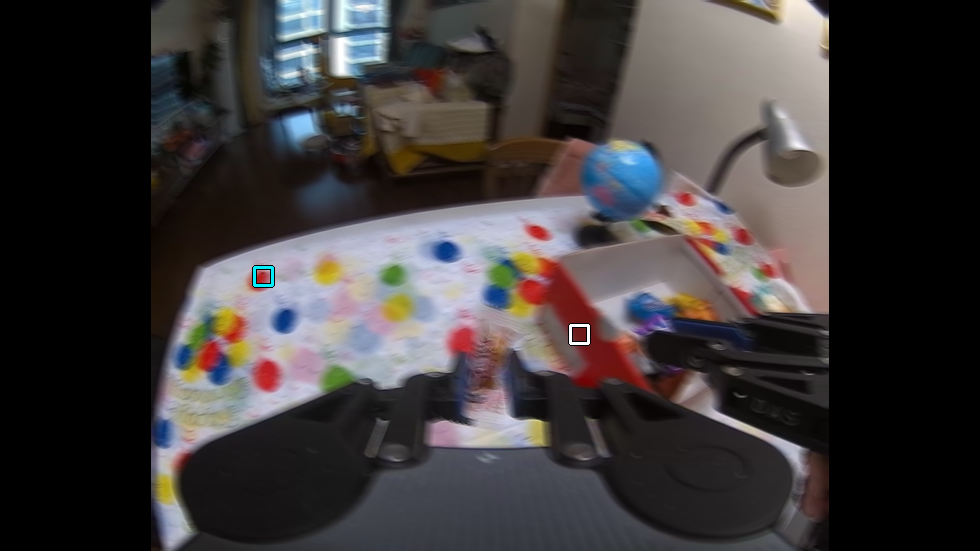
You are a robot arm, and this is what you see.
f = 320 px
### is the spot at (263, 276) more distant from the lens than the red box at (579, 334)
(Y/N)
Y

